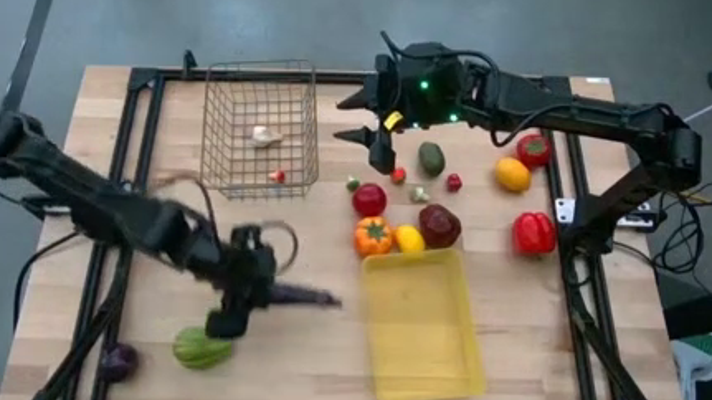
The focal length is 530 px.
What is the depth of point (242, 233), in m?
0.861
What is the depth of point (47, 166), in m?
0.666
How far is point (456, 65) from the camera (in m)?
0.666
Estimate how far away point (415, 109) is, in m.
0.741
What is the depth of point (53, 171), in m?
0.667
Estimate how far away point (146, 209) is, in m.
0.696
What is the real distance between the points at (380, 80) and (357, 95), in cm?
10.1
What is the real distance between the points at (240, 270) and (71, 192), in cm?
23.7
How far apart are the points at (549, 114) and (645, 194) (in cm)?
23.5
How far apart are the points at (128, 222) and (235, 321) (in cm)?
21.6
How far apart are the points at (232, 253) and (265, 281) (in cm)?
10.1
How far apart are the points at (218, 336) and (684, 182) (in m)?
0.673
